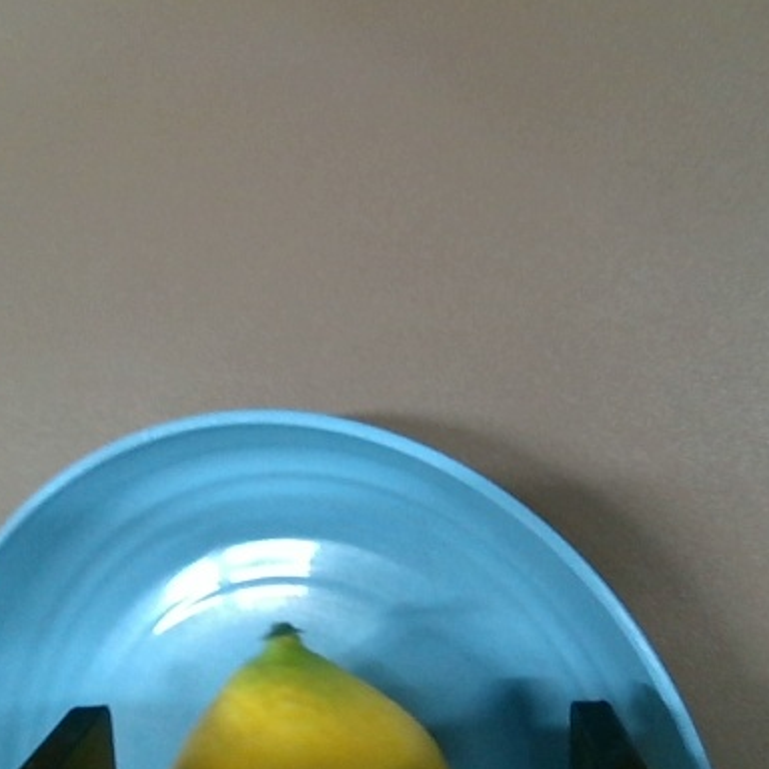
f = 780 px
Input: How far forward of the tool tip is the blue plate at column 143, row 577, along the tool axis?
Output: Approx. 0.025m.
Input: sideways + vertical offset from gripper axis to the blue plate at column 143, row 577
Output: Shift 0.050m left and 0.022m up.
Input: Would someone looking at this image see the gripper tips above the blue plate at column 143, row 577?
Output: No.
